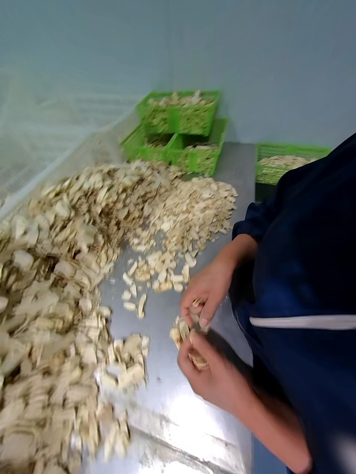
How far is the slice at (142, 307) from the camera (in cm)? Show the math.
Edges: (143, 294), (140, 318)
Physical size ≈ 6.3 cm
Size in pixels = sqrt((143 - 140)^2 + (318 - 294)^2) = 24 px
Focal length ≈ 160 px
Depth = focal length * physical size / size in pixels = 160 * 6.3 / 24 = 42.0 cm
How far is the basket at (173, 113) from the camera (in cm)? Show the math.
Edges: (137, 107), (217, 109)
Physical size ≈ 37.5 cm
Size in pixels = sqrt((217 - 137)^2 + (109 - 107)^2) = 80 px
Depth = focal length * physical size / size in pixels = 160 * 37.5 / 80 = 75.0 cm
